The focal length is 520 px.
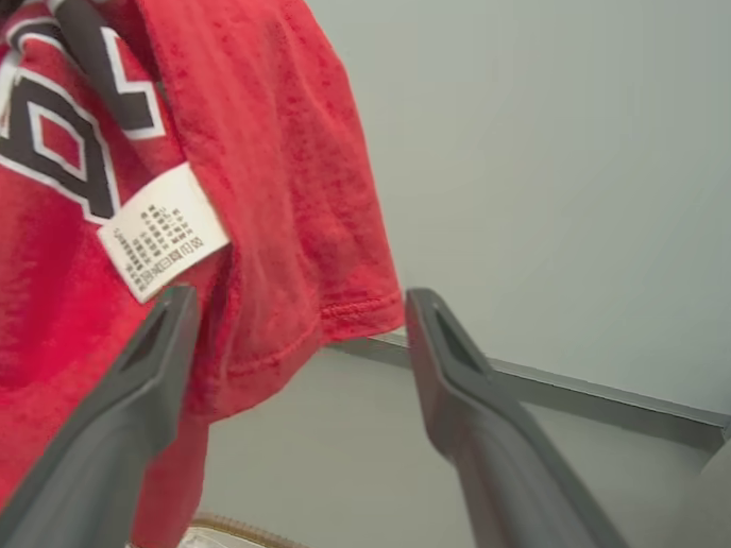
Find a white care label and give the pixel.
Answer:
(164, 243)

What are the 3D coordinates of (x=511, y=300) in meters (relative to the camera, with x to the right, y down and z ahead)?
(0.191, 0.035, 0.734)

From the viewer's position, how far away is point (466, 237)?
28.12 inches

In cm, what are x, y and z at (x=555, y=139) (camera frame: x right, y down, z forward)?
(20.8, -15.0, 62.9)

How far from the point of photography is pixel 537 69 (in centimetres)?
60.2

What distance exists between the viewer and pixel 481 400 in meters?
0.080

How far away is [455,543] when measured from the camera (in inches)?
25.03

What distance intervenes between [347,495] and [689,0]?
65.7cm

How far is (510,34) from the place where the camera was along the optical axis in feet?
1.948

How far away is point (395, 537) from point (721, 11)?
2.115 ft

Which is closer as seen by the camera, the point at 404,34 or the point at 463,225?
the point at 404,34

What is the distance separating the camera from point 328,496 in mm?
688

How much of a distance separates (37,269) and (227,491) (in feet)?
2.084

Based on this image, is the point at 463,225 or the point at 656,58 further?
the point at 463,225

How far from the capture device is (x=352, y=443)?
77.3cm

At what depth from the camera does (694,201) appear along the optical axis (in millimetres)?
614

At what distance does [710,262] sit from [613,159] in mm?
159

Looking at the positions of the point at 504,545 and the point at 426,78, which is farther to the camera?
the point at 426,78
